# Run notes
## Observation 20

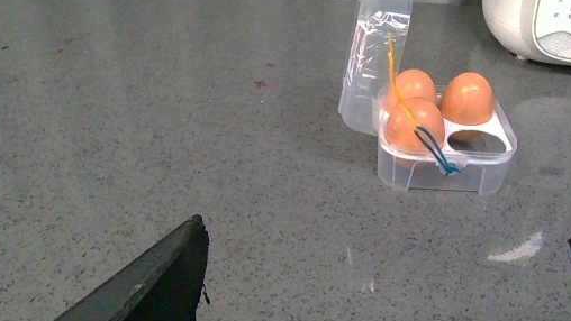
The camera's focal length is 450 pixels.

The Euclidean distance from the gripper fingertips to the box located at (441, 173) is 220 millimetres.
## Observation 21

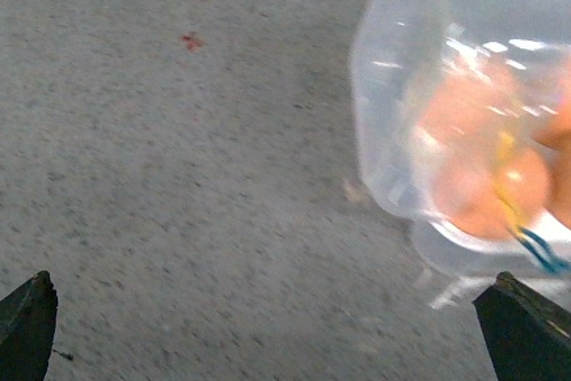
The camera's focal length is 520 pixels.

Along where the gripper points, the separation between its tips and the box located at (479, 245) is 91 millimetres.
